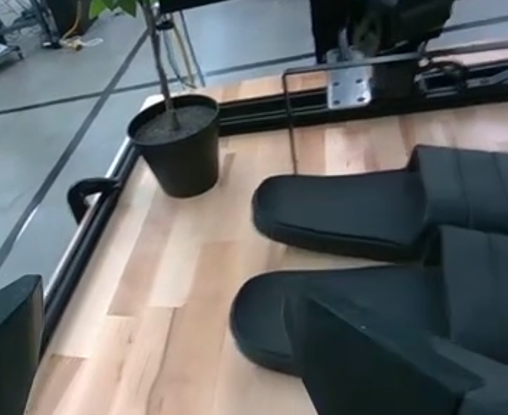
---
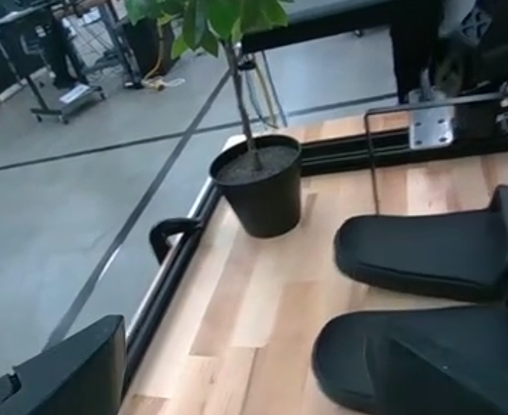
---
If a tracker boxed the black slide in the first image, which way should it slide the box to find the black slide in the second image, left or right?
Right
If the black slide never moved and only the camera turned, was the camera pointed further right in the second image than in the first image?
No
